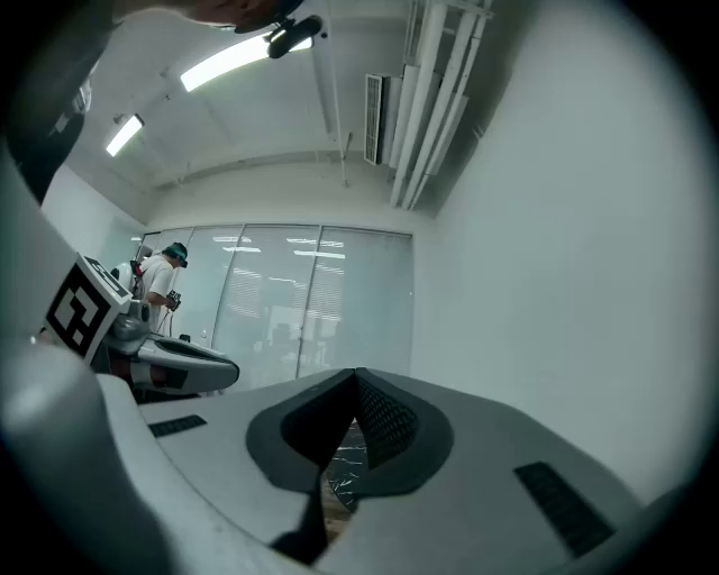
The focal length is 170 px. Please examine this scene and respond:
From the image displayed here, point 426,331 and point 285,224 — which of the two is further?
point 285,224

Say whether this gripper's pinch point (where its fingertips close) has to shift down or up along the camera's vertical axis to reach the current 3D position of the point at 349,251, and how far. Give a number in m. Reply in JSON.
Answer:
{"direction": "up", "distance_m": 0.460}

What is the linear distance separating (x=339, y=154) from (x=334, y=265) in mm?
1780

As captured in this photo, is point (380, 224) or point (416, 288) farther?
point (380, 224)

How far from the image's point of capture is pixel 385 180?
2.228m

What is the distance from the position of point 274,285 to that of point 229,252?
942mm

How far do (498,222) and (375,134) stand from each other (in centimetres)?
134.1

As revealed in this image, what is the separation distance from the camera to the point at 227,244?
202.0 cm

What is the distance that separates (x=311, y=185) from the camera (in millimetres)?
2216

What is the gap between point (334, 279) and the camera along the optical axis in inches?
73.24

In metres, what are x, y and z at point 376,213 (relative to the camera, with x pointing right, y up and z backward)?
(0.226, 0.919, -2.063)

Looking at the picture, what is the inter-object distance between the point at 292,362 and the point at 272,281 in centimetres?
94.1

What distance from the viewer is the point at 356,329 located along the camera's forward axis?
170.6 centimetres

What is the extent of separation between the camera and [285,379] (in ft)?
5.089

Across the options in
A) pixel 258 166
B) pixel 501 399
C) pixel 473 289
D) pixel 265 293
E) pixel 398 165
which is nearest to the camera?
pixel 501 399

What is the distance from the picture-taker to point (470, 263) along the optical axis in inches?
47.01

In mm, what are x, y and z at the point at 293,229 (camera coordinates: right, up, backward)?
(-845, 725, -2049)

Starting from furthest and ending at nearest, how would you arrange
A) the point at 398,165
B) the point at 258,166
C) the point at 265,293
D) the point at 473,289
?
1. the point at 258,166
2. the point at 265,293
3. the point at 398,165
4. the point at 473,289

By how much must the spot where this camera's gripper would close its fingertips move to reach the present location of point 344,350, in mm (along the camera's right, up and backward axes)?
(-144, -608, -1539)

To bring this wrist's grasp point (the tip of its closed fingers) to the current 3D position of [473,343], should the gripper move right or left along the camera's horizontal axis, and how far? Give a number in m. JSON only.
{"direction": "right", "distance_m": 0.800}

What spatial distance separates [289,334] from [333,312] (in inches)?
20.67

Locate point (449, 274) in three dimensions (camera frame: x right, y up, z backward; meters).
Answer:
(0.876, 0.107, -1.521)

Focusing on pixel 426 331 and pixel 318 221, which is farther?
pixel 318 221

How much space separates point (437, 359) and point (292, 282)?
1730mm

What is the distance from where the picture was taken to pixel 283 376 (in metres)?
1.559

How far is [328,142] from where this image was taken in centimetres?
189.3

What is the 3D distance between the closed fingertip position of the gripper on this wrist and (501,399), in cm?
106.8
